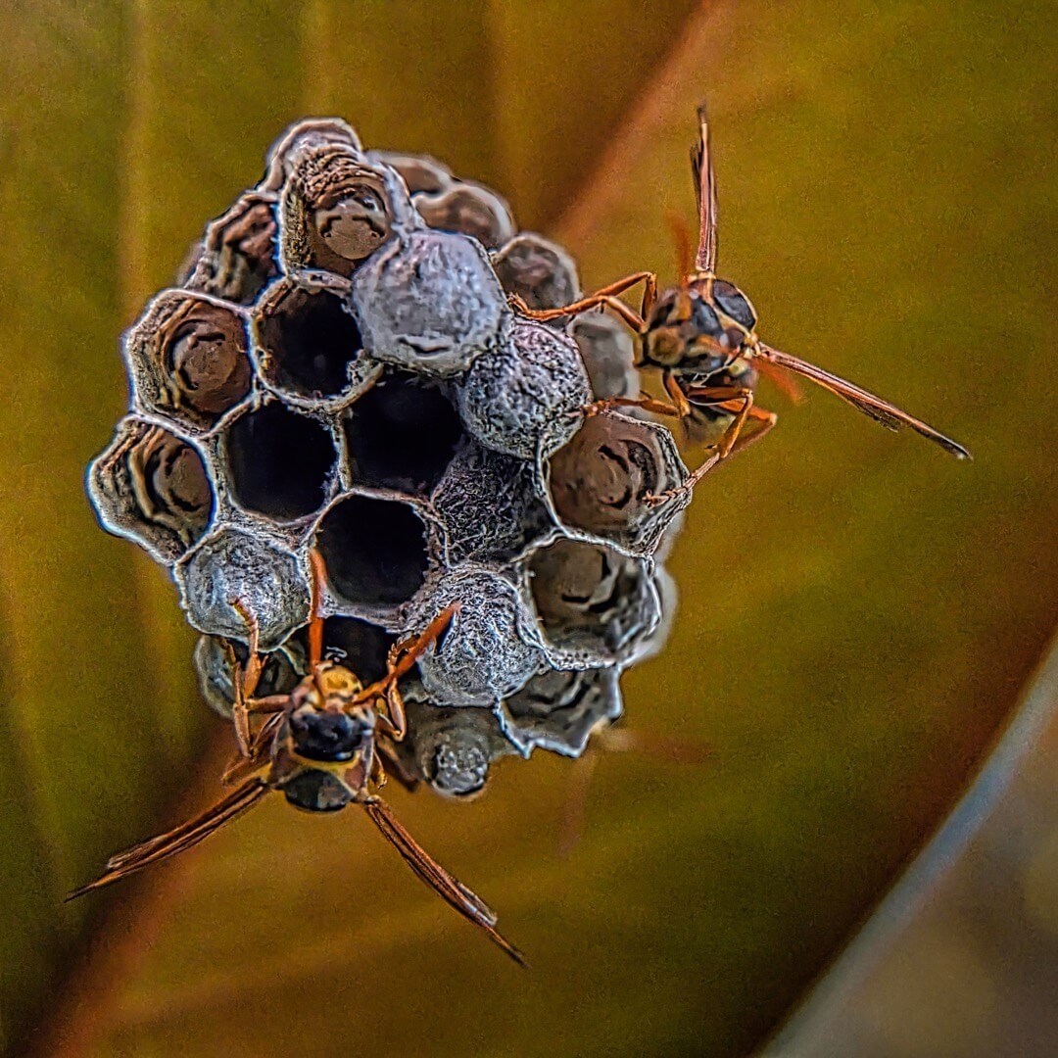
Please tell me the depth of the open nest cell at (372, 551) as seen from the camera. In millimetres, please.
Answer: about 64 mm
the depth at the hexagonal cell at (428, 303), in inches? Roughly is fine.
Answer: about 2 in
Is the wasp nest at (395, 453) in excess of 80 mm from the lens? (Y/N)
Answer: N
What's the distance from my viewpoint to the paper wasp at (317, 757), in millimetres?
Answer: about 66 mm
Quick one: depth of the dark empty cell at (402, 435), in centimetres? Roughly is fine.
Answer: about 6 cm
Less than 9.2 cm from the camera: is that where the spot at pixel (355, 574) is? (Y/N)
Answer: Y
